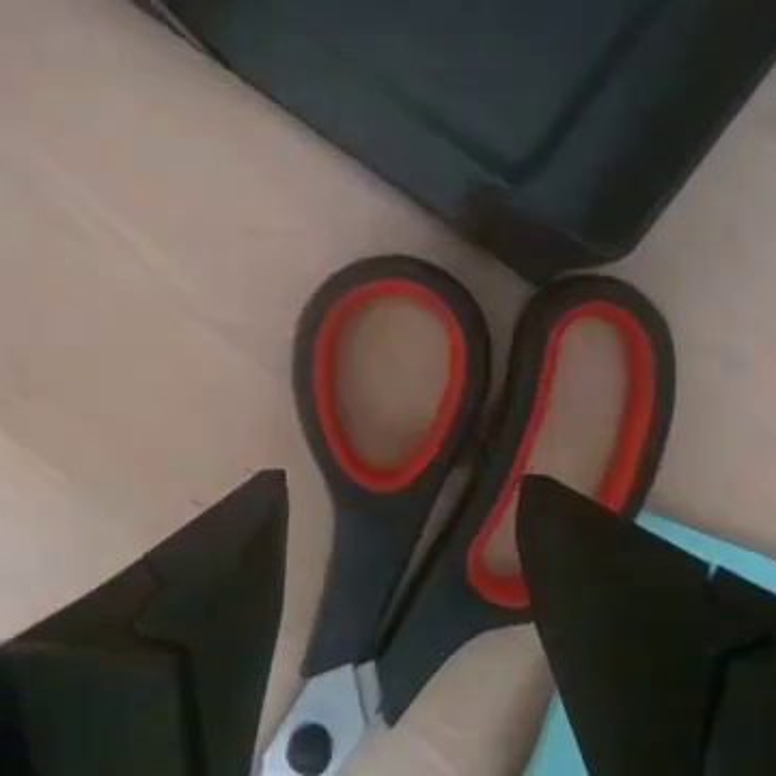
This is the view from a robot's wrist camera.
does the red-handled scissors at pixel [470, 432] fall within 0.02 meters of gripper tips
Answer: no
